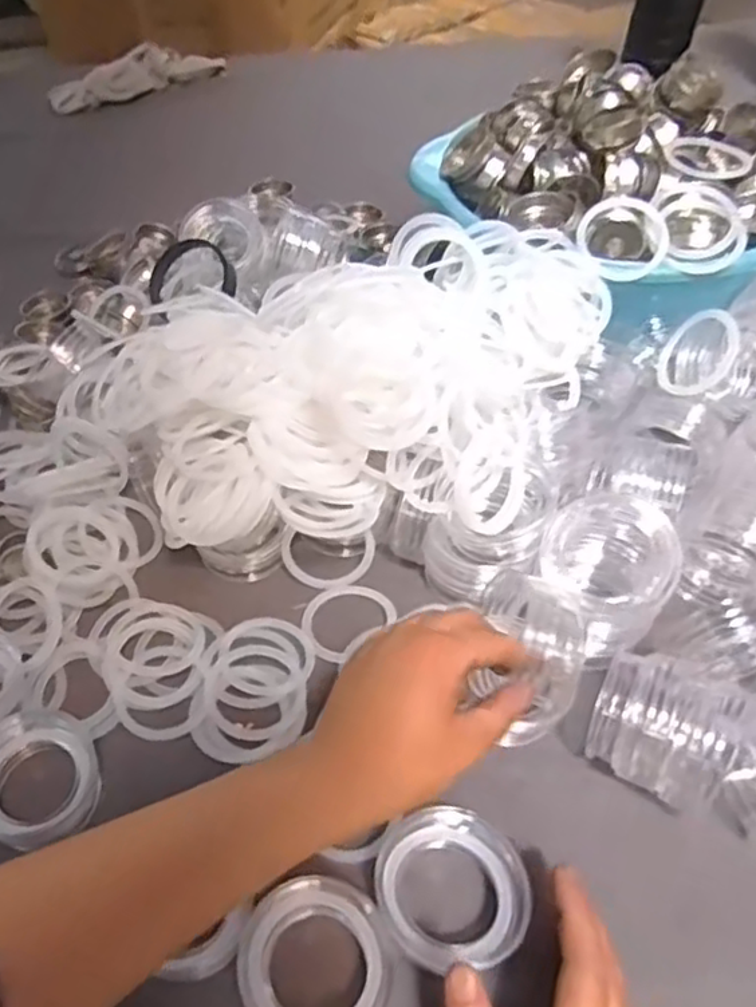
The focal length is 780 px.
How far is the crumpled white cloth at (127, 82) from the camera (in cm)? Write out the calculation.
Opposite edges: (51, 109), (222, 57)
Real span ≈ 24.4 cm
Span in pixels = √((222 - 51)² + (109 - 57)²) = 179 px
Depth = focal length · real span / span in pixels = 780 · 24.4 / 179 = 106.3 cm
